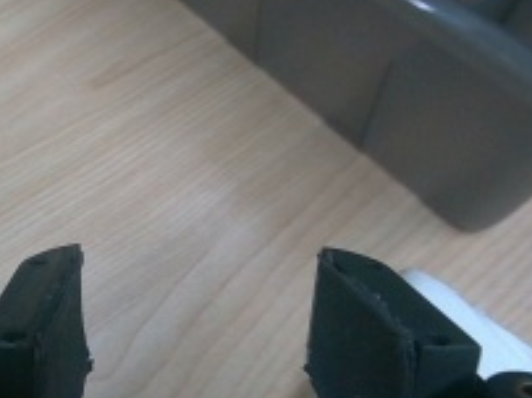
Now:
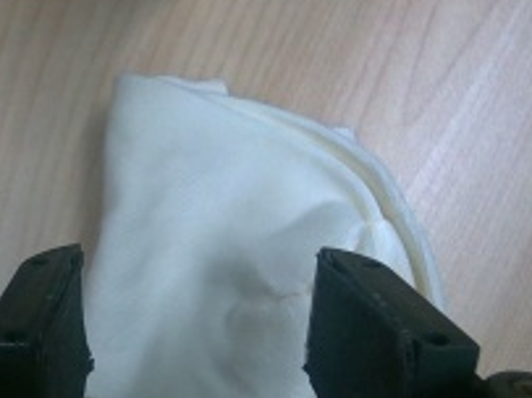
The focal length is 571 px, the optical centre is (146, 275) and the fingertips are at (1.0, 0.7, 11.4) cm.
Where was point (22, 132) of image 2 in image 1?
[287, 282]
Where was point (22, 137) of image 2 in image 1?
[285, 286]
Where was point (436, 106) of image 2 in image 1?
out of view
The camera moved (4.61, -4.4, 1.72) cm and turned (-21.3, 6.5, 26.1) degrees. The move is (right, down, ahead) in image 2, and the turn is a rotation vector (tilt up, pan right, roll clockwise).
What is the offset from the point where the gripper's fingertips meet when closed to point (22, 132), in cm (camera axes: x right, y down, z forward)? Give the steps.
In image 1: (287, 282)
Lens distortion: small
With the camera's turn undone = (287, 282) rotated by (21.3, -6.5, -26.1) degrees = (168, 16)
Disparity in x = 168 − 22 = 146 px
Pixels from centre = 168 − 146 = 22 px
Depth = (focal length × move right − pixels from centre × move ahead) ÷ disparity = (571 × 4.61 − 22 × 1.72) ÷ 146 = (2632.31 − 37.84) ÷ 146 = 2594.47 ÷ 146 = 17.8 cm
Right of the camera = (x − centre x) × depth ÷ focal length = (22 − 146) × 17.8 ÷ 571 = -3.9 cm
Down from the camera = (y − centre y) × depth ÷ focal length = (132 − 275) × 17.8 ÷ 571 = -4.5 cm
Offset = (right, down, depth) − fingertips = (-3.9, -4.5, 17.8) − (1.0, 0.7, 11.4) = (-4.9, -5.2, 6.4) cm
Between the fingers? no
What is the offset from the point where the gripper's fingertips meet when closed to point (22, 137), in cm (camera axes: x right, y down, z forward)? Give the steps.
In image 1: (285, 286)
Lens distortion: small
With the camera's turn undone = (285, 286) rotated by (21.3, -6.5, -26.1) degrees = (168, 21)
Disparity in x = 168 − 22 = 146 px
Pixels from centre = 168 − 146 = 22 px
Depth = (focal length × move right − pixels from centre × move ahead) ÷ disparity = (571 × 4.61 − 22 × 1.72) ÷ 146 = (2632.31 − 37.84) ÷ 146 = 2594.47 ÷ 146 = 17.8 cm
Right of the camera = (x − centre x) × depth ÷ focal length = (22 − 146) × 17.8 ÷ 571 = -3.9 cm
Down from the camera = (y − centre y) × depth ÷ focal length = (137 − 275) × 17.8 ÷ 571 = -4.3 cm
Offset = (right, down, depth) − fingertips = (-3.9, -4.3, 17.8) − (1.0, 0.7, 11.4) = (-4.9, -5.0, 6.4) cm
Between the fingers? no
